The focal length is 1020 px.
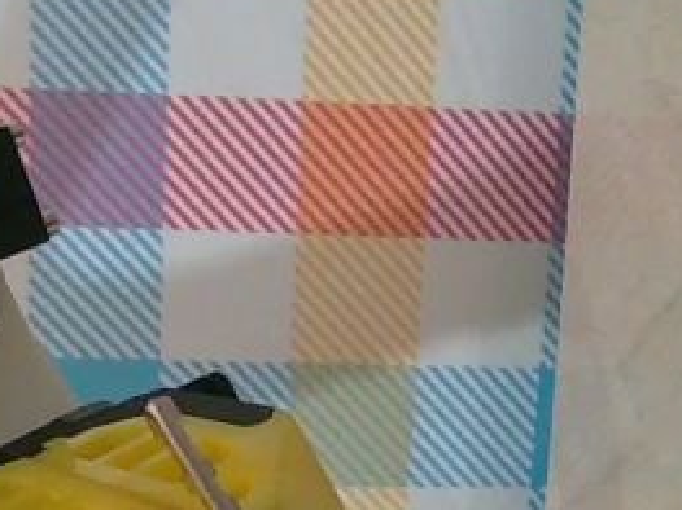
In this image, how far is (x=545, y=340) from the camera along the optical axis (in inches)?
28.13

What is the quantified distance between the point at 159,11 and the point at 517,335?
323 millimetres

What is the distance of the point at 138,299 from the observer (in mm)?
669

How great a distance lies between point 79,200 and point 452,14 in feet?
0.898

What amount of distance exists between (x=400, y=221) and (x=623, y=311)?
0.185m

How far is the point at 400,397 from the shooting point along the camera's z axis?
0.703 metres

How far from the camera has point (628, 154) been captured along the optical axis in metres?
0.556

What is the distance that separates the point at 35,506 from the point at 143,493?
0.67 inches

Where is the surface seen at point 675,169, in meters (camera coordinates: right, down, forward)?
(0.161, -0.041, 0.504)

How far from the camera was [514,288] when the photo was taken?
70.8 centimetres

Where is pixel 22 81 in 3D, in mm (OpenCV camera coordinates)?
(-204, -110, 645)

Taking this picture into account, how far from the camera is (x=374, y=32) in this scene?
26.69 inches

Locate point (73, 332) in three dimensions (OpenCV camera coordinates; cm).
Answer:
(-17.7, 5.2, 66.4)

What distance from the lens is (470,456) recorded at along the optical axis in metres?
0.715

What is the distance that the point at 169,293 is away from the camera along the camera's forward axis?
67.2 cm

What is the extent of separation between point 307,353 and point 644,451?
0.811 ft

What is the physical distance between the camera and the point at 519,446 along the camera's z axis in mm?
720

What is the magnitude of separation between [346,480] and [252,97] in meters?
0.269
